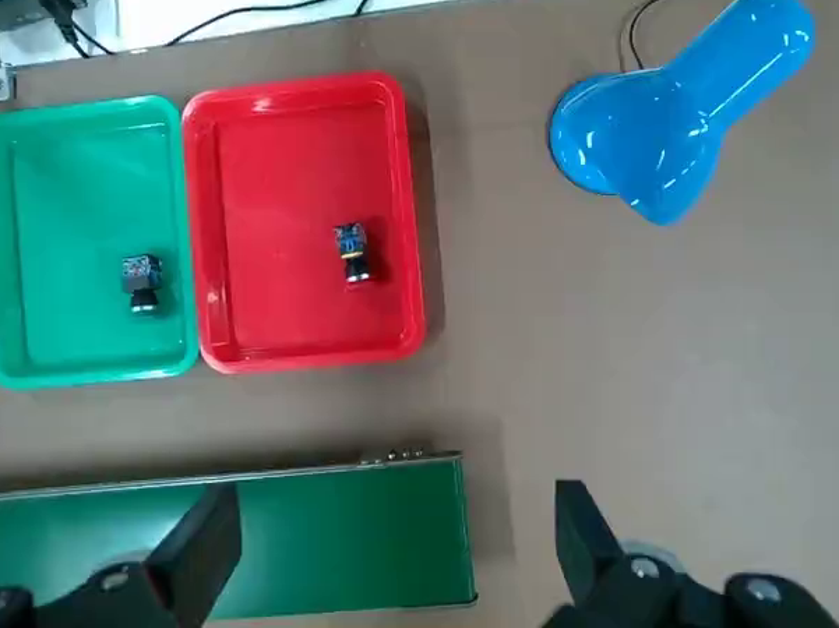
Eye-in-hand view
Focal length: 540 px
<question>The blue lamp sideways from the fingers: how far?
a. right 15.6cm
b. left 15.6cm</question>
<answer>a. right 15.6cm</answer>
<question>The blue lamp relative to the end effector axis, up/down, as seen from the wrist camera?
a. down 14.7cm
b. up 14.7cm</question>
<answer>b. up 14.7cm</answer>
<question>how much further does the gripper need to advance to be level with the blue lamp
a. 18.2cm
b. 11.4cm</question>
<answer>a. 18.2cm</answer>
